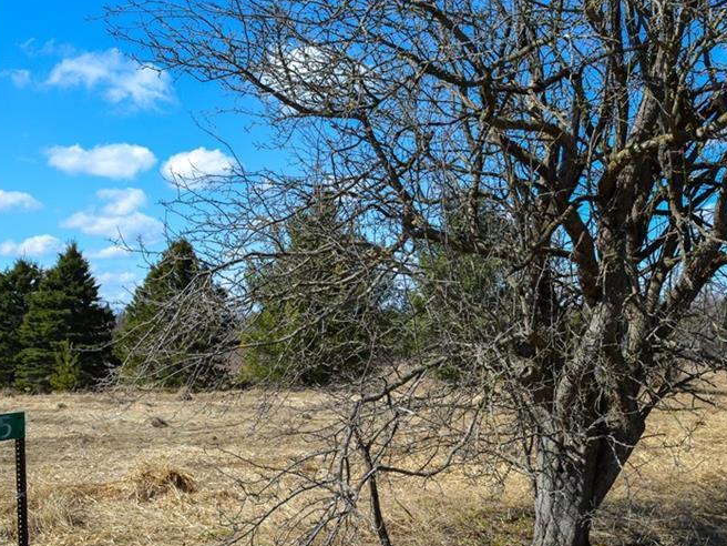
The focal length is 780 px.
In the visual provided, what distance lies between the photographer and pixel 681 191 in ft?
17.6

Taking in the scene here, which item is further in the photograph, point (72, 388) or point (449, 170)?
point (72, 388)

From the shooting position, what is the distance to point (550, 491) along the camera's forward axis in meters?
5.36

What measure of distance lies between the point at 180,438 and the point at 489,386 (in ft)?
35.0

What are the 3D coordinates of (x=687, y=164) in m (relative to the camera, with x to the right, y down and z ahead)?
(2.34, -0.78, 5.52)

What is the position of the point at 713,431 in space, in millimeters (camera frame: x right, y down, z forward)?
(6954, 3141, 14976)

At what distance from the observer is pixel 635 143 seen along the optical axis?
5.02 m

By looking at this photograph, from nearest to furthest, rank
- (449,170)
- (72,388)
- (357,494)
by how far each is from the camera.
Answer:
(357,494)
(449,170)
(72,388)

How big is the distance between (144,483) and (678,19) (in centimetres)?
691

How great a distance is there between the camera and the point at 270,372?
5.39 meters

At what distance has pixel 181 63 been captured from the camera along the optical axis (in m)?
5.30

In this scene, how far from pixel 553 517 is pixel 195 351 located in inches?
118

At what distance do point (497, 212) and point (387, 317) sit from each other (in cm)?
97

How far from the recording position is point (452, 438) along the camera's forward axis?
4.81m

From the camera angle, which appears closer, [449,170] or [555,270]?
[449,170]

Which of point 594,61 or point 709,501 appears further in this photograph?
point 709,501

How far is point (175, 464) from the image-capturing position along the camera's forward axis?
1076 centimetres

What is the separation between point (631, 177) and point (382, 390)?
7.57 ft

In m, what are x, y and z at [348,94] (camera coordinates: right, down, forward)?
(-0.09, -1.13, 5.05)

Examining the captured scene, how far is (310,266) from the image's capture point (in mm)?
5212

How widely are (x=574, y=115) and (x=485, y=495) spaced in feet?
16.0

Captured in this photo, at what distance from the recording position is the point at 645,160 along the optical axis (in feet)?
17.8

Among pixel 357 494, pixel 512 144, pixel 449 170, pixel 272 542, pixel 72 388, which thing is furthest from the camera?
pixel 72 388
